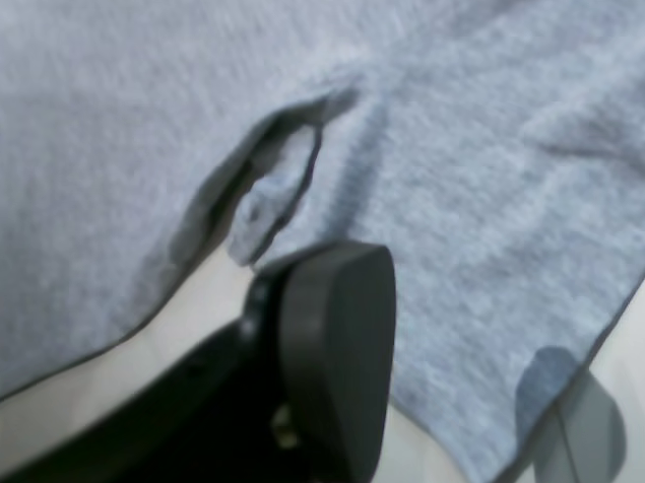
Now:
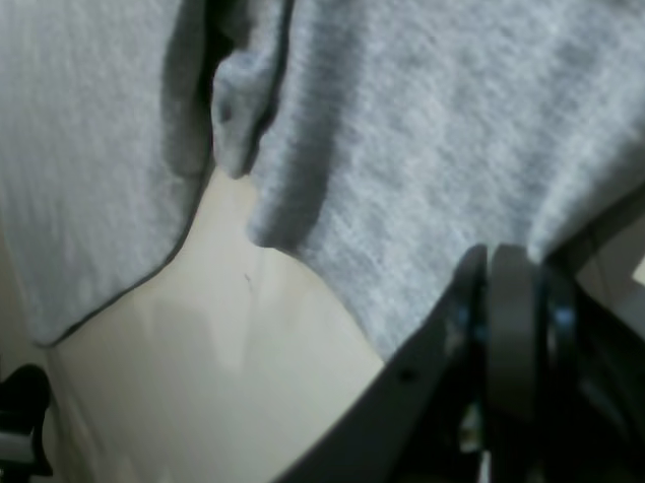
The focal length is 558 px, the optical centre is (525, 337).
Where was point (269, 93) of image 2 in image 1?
[290, 204]
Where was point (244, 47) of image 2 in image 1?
[269, 173]
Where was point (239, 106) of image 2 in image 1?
[266, 210]
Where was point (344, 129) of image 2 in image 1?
[356, 226]
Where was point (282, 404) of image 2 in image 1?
hidden
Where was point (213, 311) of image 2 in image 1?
hidden
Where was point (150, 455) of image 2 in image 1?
out of view
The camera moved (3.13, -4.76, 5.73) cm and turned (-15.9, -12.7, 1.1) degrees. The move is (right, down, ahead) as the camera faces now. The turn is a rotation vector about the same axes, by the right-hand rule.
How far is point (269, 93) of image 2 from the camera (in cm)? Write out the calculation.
In image 1: (290, 204)
Lens distortion: small
With the camera's turn undone = (290, 204) rotated by (15.9, 12.7, -1.1) degrees = (405, 44)
Disparity in x = 405 - 269 = 136 px
Pixels from centre = 405 - 525 = -120 px
Depth = (focal length × move right - pixels from centre × move ahead) / disparity = (558 × 3.13 - (-120) × 5.73) / 136 = (1746.54 - (-687.6)) / 136 = 2434.14 / 136 = 17.9 cm
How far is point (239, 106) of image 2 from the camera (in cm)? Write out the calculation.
In image 1: (266, 210)
Lens distortion: small
With the camera's turn undone = (266, 210) rotated by (15.9, 12.7, -1.1) degrees = (383, 53)
Disparity in x = 383 - 239 = 144 px
Pixels from centre = 383 - 525 = -142 px
Depth = (focal length × move right - pixels from centre × move ahead) / disparity = (558 × 3.13 - (-142) × 5.73) / 144 = (1746.54 - (-813.66)) / 144 = 2560.2 / 144 = 17.8 cm
